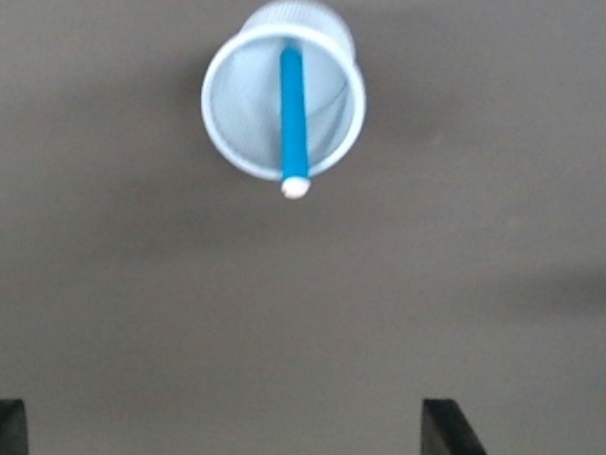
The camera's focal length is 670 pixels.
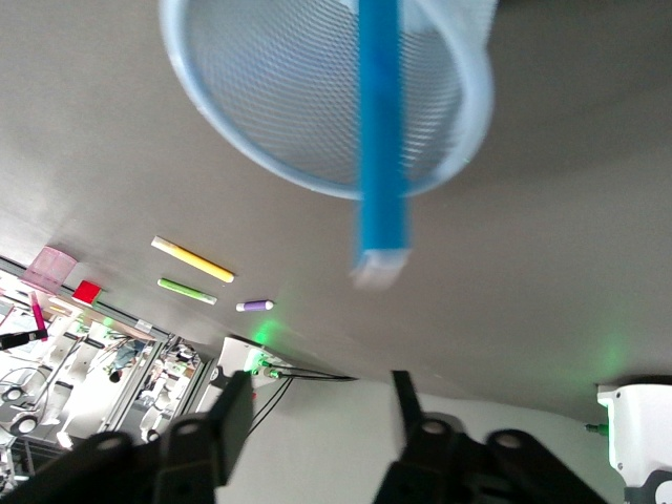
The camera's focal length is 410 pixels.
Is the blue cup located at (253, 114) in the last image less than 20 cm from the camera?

Yes

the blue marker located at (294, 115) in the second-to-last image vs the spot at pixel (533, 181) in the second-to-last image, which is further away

The spot at pixel (533, 181) in the second-to-last image

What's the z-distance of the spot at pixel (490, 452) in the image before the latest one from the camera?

62 cm

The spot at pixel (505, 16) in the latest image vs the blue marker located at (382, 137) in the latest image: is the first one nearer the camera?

No

